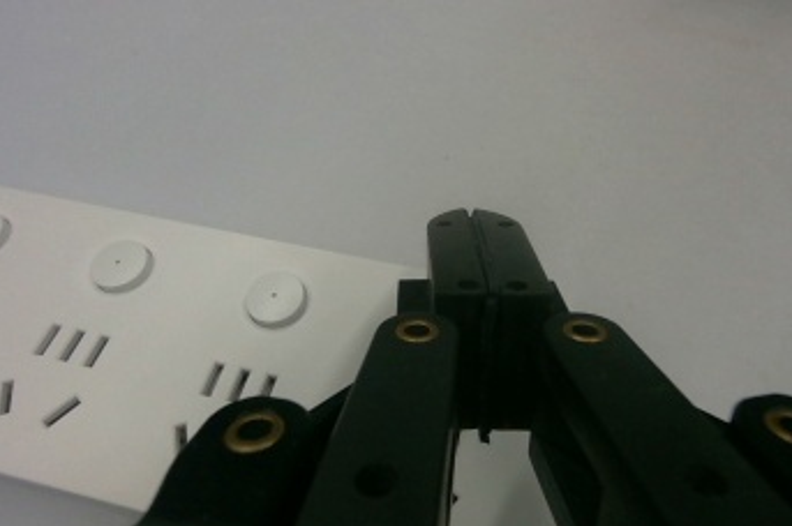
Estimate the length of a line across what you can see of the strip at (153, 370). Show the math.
Real size ~ 6.8 cm
Opposite edges: (127, 504), (182, 226)
Size in the image = sqrt((182 - 127)**2 + (504 - 226)**2) = 283 px
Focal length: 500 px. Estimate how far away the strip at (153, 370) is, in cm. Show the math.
Distance from the camera = focal length * real size / size in the image = 500 * 6.8 / 283 = 12.0 cm
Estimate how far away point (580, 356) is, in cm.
7.1
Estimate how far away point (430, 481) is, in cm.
5.1
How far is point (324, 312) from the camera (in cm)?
11.9
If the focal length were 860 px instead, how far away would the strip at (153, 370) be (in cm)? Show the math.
Distance from the camera = focal length * real size / size in the image = 860 * 6.8 / 283 = 20.7 cm
